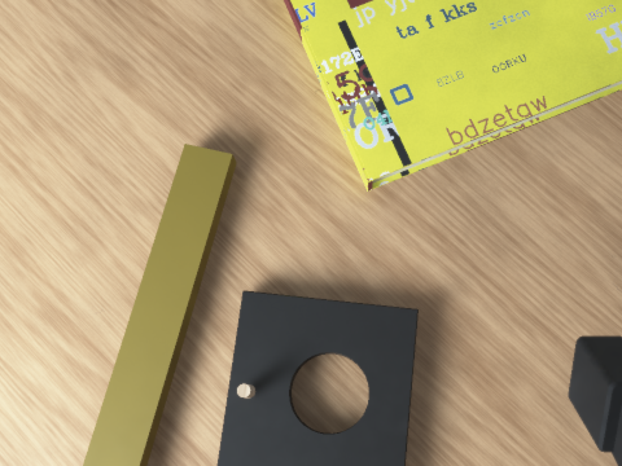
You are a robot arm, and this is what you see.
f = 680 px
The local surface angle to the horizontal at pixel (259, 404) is 1°.
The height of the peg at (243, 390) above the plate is 0.5 in.
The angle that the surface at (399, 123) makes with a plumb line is 90°.
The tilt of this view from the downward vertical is 15°.
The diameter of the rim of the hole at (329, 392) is 1.1 in.
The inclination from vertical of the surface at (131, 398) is 90°.
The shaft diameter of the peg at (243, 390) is 0.2 in.
